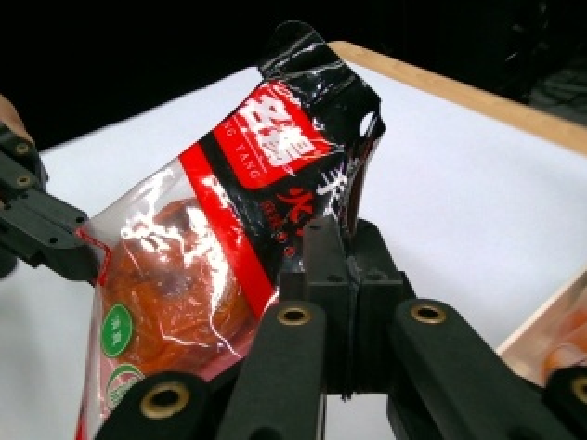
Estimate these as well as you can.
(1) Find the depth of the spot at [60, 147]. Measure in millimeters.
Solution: approx. 508 mm
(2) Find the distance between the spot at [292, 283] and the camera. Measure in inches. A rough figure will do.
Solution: approx. 4 in
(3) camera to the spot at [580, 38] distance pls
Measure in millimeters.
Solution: approx. 1720 mm
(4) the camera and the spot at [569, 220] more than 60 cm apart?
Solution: no
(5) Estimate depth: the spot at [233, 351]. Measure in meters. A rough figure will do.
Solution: approx. 0.11 m
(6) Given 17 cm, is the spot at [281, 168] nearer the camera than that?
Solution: yes
